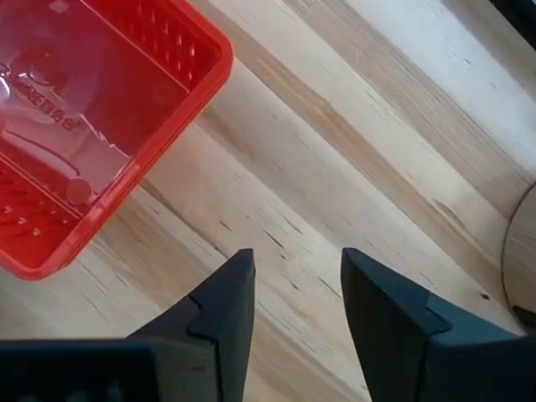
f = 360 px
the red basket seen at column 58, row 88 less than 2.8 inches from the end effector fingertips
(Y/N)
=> N
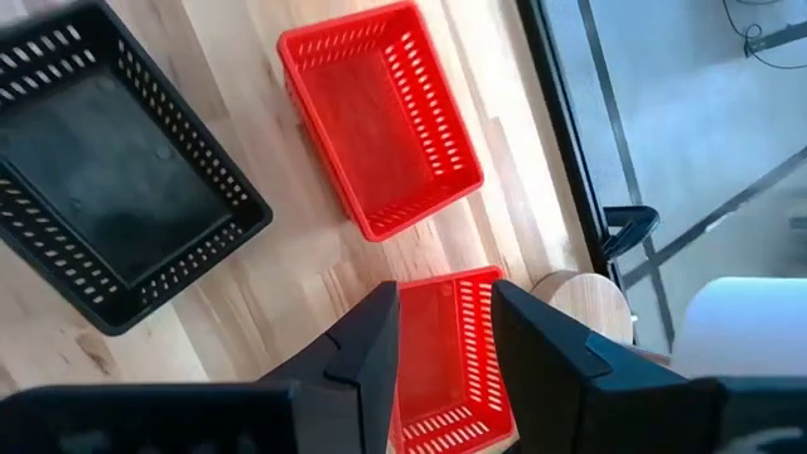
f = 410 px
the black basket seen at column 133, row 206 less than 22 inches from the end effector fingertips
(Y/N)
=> Y
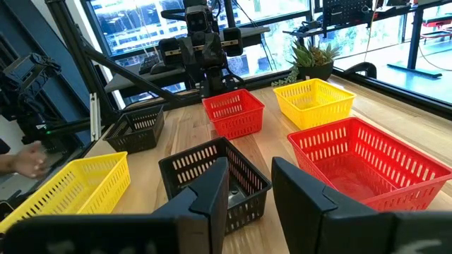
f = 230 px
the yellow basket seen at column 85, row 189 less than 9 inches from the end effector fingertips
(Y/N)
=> N
